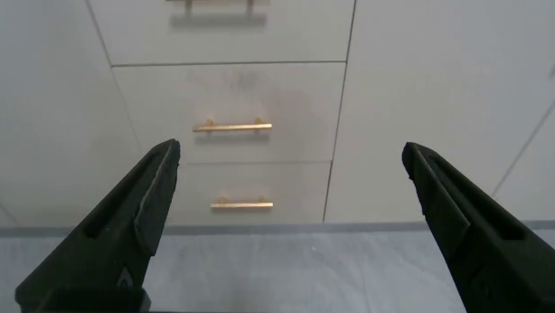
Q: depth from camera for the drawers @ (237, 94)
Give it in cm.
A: 58.4
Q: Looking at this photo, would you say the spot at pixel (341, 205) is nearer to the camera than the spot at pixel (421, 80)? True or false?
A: false
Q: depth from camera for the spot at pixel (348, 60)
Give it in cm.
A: 55.2
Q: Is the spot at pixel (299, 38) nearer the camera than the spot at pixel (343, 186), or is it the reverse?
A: spot at pixel (299, 38)
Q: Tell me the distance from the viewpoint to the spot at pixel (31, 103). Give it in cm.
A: 56.9
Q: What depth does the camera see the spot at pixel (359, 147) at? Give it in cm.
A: 69.5
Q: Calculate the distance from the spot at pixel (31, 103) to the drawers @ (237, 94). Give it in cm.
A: 40.9
